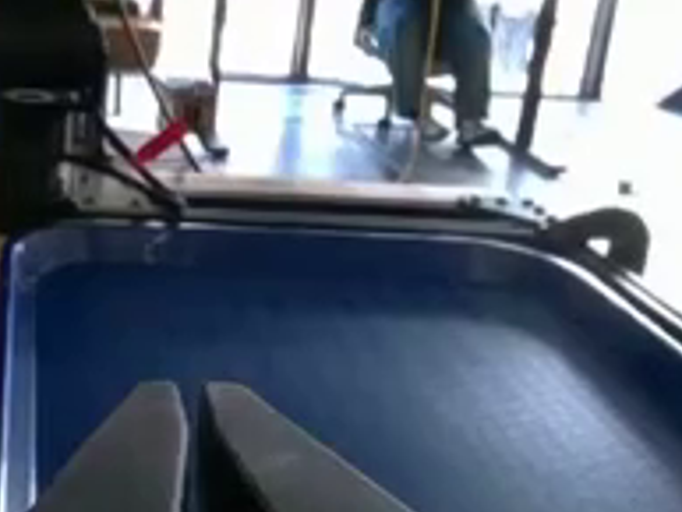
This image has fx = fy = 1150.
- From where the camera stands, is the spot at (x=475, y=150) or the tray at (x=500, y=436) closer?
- The tray at (x=500, y=436)
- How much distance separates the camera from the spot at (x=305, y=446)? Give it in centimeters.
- Approximately 8.9 centimeters
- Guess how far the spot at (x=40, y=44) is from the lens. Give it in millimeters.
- Approximately 704 millimeters
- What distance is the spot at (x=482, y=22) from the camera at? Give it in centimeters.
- Approximately 524.4 centimeters
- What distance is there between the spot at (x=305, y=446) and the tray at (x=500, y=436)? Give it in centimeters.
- Approximately 50.1 centimeters
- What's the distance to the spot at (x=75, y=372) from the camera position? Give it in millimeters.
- Approximately 563 millimeters
